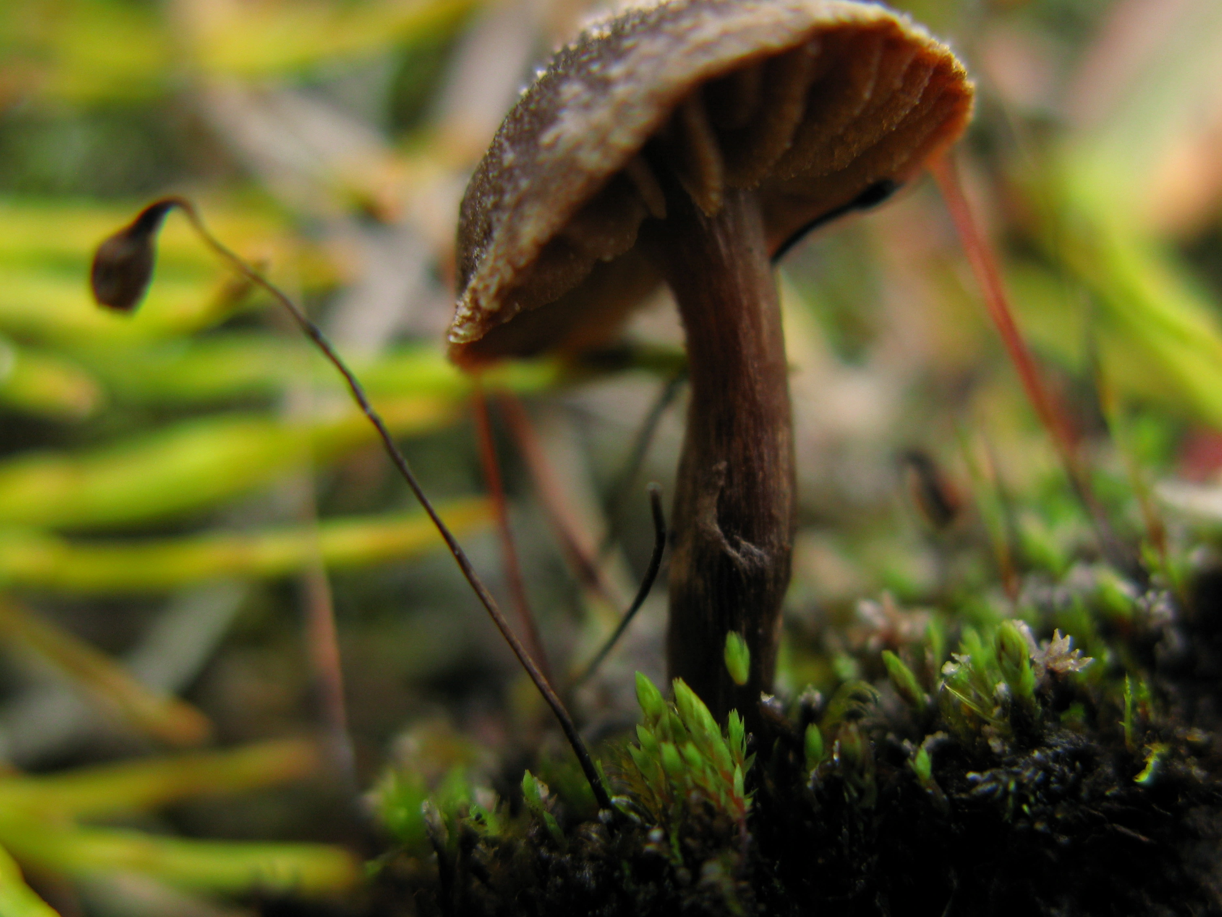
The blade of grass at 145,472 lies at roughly 0.057 m from the camera.
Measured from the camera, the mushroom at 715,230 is 0.034 m away.
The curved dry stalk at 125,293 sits 0.035 m from the camera.
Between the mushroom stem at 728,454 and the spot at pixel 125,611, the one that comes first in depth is the mushroom stem at 728,454.
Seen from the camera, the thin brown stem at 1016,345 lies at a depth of 0.043 m.
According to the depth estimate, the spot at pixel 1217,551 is 0.042 m from the camera.
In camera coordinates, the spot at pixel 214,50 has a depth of 0.073 m.
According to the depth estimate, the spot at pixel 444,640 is 0.068 m from the camera.
